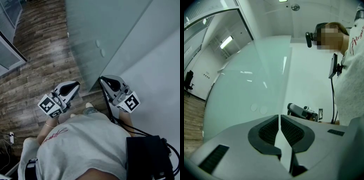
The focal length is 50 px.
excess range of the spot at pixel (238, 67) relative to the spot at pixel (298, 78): 5.1 inches
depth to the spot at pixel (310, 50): 28.5 inches
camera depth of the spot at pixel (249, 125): 2.7 inches
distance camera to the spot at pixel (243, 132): 2.1 inches
